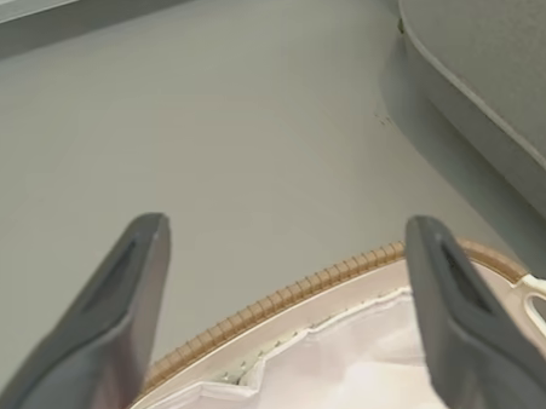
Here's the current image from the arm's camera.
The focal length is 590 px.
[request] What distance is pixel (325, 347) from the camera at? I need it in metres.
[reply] ~0.374 m
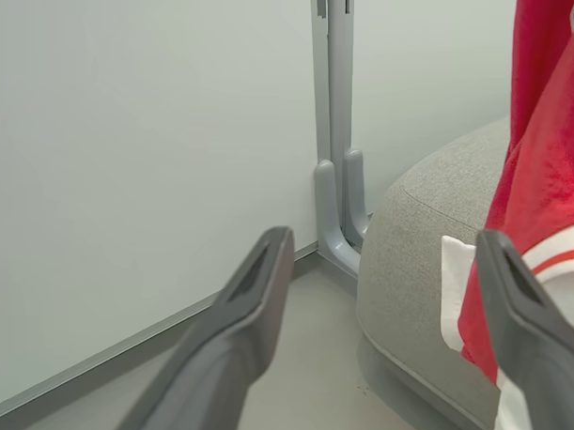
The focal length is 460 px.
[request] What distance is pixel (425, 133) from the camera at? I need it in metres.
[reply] ~0.856 m
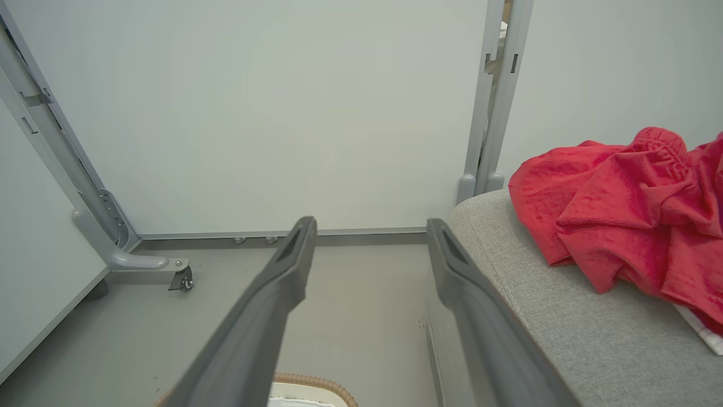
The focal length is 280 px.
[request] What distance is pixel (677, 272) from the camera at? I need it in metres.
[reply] ~0.181 m
